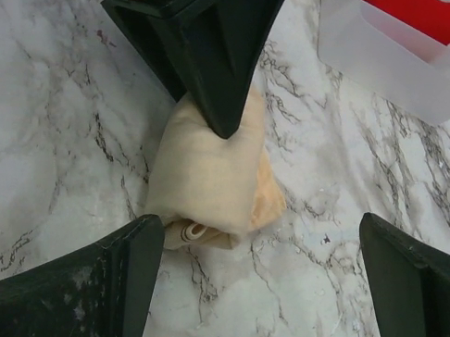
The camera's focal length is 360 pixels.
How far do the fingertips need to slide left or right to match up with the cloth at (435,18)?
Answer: right 7.0 inches
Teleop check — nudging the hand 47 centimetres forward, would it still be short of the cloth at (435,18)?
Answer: no
